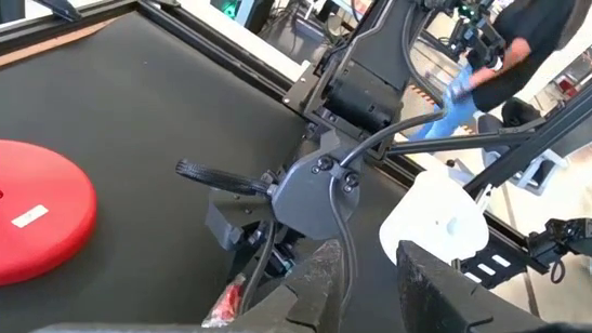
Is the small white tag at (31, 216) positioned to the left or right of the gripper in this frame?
Looks like left.
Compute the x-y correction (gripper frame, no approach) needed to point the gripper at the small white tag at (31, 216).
Go 29 centimeters left and 7 centimeters down.
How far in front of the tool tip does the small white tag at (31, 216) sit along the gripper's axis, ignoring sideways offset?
19 centimeters from the fingertips.
